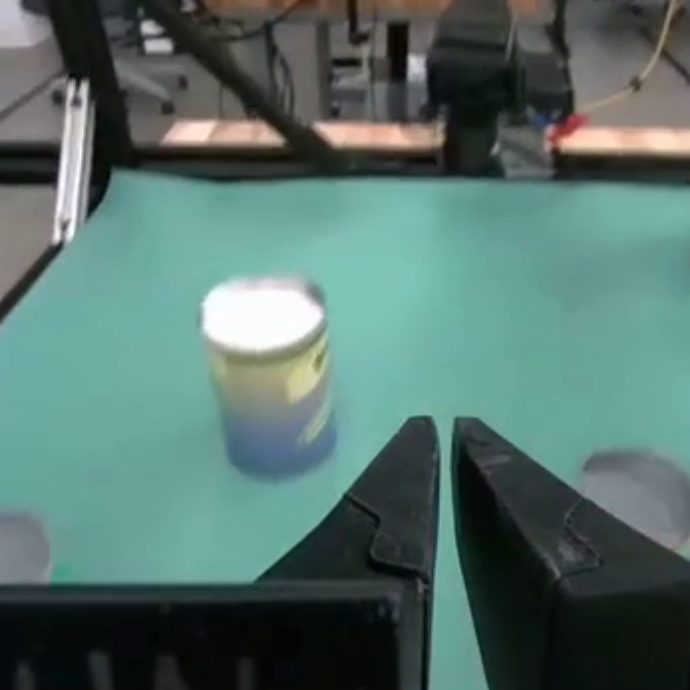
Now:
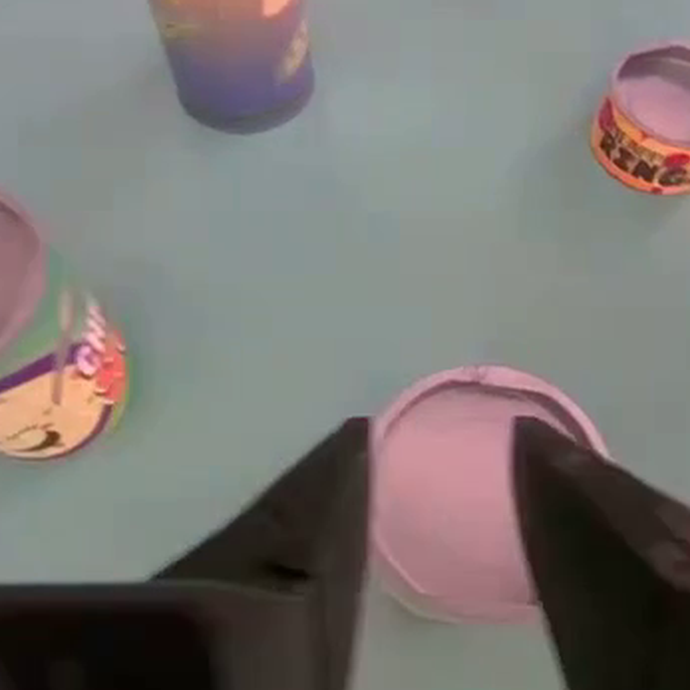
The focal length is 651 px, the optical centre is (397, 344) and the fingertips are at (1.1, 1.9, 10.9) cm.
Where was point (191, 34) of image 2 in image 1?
[235, 408]
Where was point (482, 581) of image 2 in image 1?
out of view
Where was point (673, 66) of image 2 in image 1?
[640, 466]
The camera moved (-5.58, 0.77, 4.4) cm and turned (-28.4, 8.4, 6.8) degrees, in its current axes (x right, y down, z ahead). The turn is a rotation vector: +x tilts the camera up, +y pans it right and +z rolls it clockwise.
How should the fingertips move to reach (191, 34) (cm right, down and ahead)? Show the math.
In image 1: (235, 408)
Lens distortion: small
With the camera's turn undone = (235, 408) rotated by (28.4, -8.4, -6.8) degrees = (100, 94)
Shift in x = 100 - 191 = -91 px
Pixels from centre = 100 - 397 = -297 px
Depth = (focal length · move right - pixels from centre · move ahead) / shift = (651 · (-5.58) - (-297) · 4.4) / (-91) = (-3632.58 - (-1306.8)) / (-91) = -2325.78 / (-91) = 25.6 cm
Right of the camera ≈ -8.1 cm
Down from the camera ≈ -12.3 cm
Offset = (right, down, depth) - fingertips = (-8.1, -12.3, 25.6) - (1.1, 1.9, 10.9) = (-9.2, -14.2, 14.7) cm
Would closing now pinch that exact spot? no
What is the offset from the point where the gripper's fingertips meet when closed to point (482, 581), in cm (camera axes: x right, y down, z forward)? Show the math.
In image 1: out of view, so can't triangulate
Depth by eye ≈ 16.1 cm
Right of the camera = (x - centre x) · depth / focal length = (482 - 397) · 16.1 / 651 = 2.1 cm
Down from the camera = (y - centre y) · depth / focal length = (581 - 344) · 16.1 / 651 = 5.9 cm
Offset = (right, down, depth) - fingertips = (2.1, 5.9, 16.1) - (1.1, 1.9, 10.9) = (1.0, 4.0, 5.2) cm
Would closing now pinch that exact spot? no
